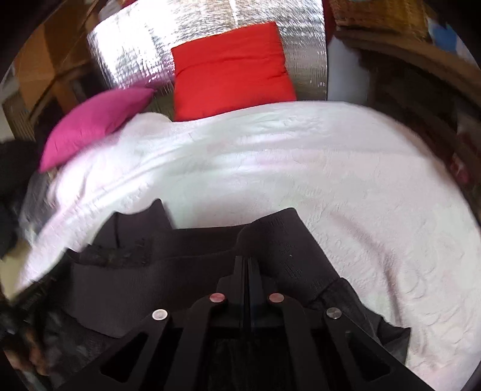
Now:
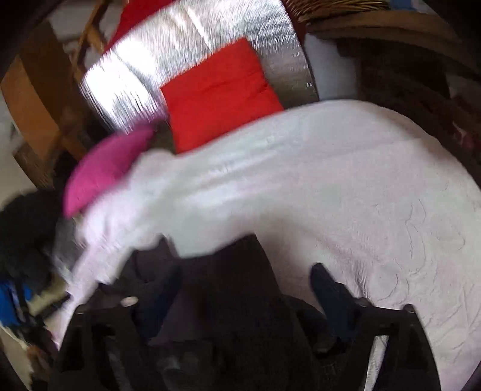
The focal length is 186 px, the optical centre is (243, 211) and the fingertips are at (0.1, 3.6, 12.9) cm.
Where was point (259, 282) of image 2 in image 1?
[309, 263]
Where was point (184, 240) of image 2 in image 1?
[182, 209]
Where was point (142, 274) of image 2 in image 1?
[123, 244]
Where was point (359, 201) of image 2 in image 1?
[383, 198]
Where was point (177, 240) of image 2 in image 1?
[173, 208]
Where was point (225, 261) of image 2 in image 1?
[259, 233]
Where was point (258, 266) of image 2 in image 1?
[304, 243]
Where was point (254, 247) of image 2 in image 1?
[295, 221]
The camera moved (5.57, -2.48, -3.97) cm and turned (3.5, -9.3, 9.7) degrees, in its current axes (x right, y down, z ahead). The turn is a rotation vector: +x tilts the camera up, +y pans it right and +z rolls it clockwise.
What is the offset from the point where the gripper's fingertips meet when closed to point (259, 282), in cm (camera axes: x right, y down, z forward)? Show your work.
In image 1: (309, 263)
Lens distortion: small
Corrected for the turn = (309, 263) rotated by (-3.5, 9.3, -9.7) degrees = (357, 264)
Parallax in x = 357 - 259 = 98 px
Pixels from centre = 357 - 243 = 114 px
Depth = (focal length × move right - pixels from centre × move ahead) / parallax = (186 × 5.57 - 114 × (-3.97)) / 98 = (1036.02 - (-452.58)) / 98 = 1488.6 / 98 = 15.2 cm
Right of the camera ≈ 1.4 cm
Down from the camera ≈ 6.1 cm
From the fingertips = (right, down, depth) - fingertips = (1.4, 6.1, 15.2) - (0.1, 3.6, 12.9) = (1.3, 2.5, 2.3) cm
Between the fingers? no
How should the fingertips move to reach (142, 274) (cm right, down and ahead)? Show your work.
In image 1: (123, 244)
Lens distortion: too large to triangulate
Depth by eye ≈ 24.7 cm
Right of the camera ≈ -15.7 cm
Down from the camera ≈ 9.8 cm
From the fingertips = (right, down, depth) - fingertips = (-15.7, 9.8, 24.7) - (0.1, 3.6, 12.9) = (-15.8, 6.2, 11.8) cm
Between the fingers? no
